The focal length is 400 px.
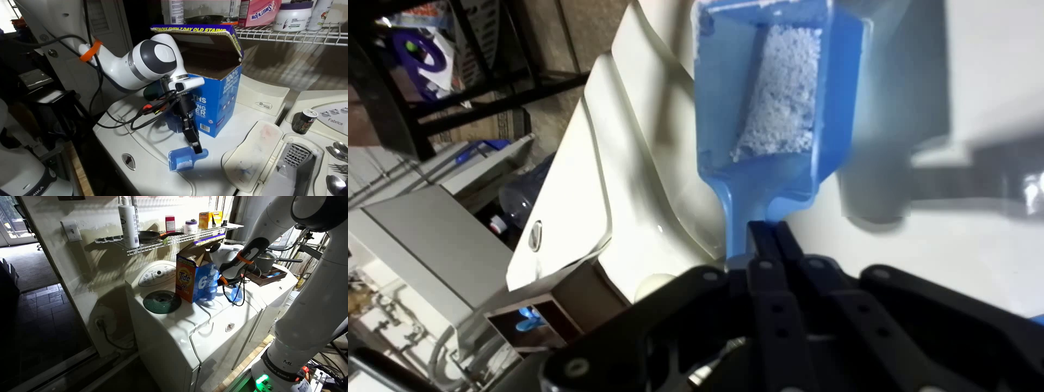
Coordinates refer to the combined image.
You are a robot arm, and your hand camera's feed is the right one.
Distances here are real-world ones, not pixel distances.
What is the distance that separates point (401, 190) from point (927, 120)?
201.3 cm

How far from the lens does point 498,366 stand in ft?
4.882

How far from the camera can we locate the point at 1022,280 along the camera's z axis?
0.604ft

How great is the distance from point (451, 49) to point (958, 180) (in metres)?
1.870

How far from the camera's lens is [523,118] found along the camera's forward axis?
1989 mm

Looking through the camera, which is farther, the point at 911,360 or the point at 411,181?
the point at 411,181

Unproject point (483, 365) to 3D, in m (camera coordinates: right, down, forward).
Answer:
(-0.797, 0.616, 1.476)

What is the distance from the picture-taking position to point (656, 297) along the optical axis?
0.359ft

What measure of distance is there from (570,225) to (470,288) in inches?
47.51

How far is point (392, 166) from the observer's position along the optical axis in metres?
1.719

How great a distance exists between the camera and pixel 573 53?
1594mm

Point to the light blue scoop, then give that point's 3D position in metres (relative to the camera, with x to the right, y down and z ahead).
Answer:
(767, 174), at (0.029, -0.011, 0.171)

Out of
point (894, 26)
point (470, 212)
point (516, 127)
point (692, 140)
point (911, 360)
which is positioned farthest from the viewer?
point (516, 127)

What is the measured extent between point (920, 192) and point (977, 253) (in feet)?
0.131

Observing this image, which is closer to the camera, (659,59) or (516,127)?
(659,59)

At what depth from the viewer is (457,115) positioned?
4.032 feet

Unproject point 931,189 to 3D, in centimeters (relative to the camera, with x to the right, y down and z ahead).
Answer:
(10.7, -0.4, 18.3)

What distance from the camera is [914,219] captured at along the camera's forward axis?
196 mm
